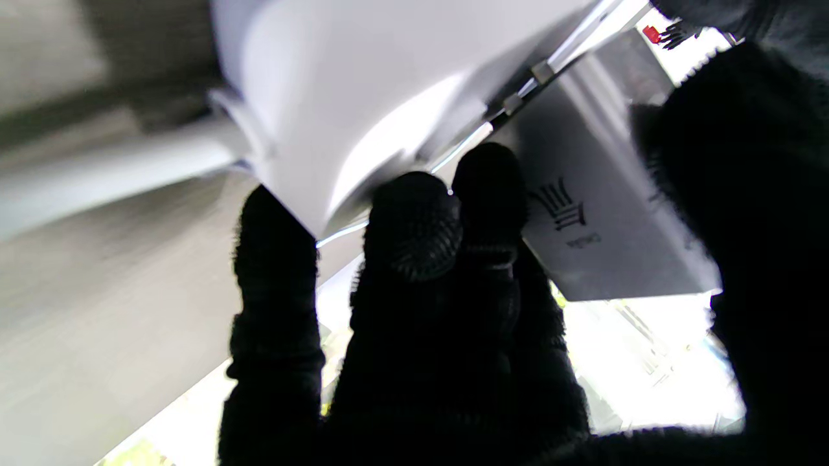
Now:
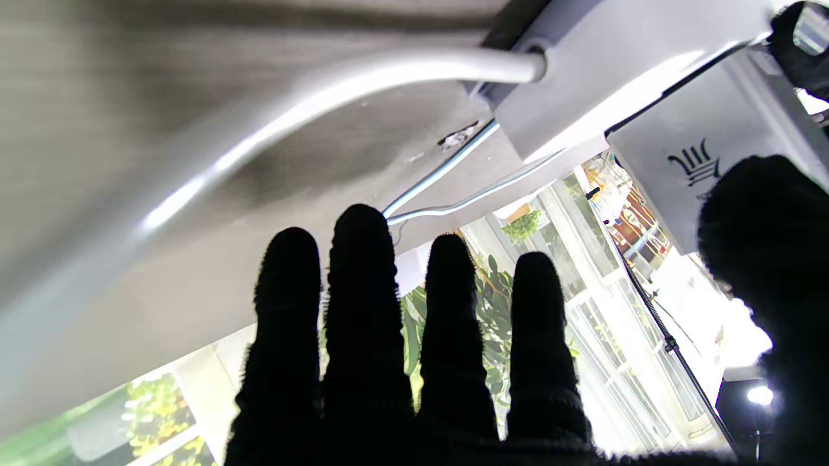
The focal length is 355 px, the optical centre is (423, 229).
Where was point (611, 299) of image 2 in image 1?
hidden
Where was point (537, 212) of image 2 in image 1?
hidden
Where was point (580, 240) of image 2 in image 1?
hidden
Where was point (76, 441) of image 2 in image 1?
out of view
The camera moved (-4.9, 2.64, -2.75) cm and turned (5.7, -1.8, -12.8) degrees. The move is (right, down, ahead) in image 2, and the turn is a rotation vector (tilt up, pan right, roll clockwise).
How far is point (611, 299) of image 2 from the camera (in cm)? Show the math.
Match in image 1: hidden, so can't triangulate
Depth ≈ 101.0 cm
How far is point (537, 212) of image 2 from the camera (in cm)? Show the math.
Match in image 1: hidden, so can't triangulate
Depth ≈ 100.0 cm
